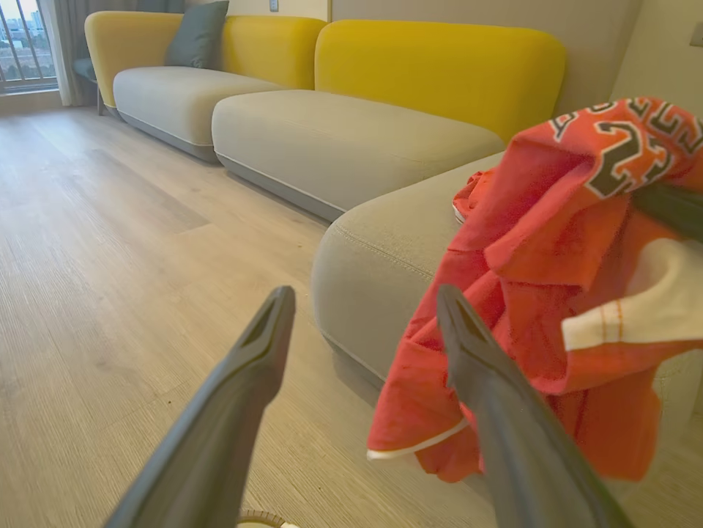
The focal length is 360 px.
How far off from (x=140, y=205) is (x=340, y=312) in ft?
3.815

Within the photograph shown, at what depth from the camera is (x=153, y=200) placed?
1464 millimetres

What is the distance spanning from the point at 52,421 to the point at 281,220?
0.870 meters

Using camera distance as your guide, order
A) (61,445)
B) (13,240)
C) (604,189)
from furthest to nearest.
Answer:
(13,240)
(61,445)
(604,189)

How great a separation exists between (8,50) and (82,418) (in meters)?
3.556

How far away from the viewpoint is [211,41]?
224.5cm

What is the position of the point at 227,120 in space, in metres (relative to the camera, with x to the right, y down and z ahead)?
(-0.528, -0.609, 1.524)

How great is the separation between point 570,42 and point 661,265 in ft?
5.126

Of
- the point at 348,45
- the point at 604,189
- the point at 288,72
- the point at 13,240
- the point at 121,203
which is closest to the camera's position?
the point at 604,189

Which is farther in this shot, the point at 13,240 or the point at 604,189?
the point at 13,240

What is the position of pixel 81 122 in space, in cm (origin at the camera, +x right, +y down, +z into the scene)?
(-184.0, -96.7, 246.0)

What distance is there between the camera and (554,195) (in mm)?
134

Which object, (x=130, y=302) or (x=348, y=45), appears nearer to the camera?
(x=130, y=302)

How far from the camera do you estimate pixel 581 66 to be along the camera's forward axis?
4.098 ft

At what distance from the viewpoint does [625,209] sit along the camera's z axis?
0.136 metres

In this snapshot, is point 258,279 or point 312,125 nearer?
point 258,279

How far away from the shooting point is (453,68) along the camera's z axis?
1.331m

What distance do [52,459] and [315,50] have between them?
6.486 feet

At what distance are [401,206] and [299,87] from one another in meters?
1.640

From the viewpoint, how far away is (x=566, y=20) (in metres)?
1.230

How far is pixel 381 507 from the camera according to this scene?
0.564 m

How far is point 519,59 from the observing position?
46.44 inches

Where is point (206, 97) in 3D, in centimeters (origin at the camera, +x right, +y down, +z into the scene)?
(-67.5, -77.7, 166.9)
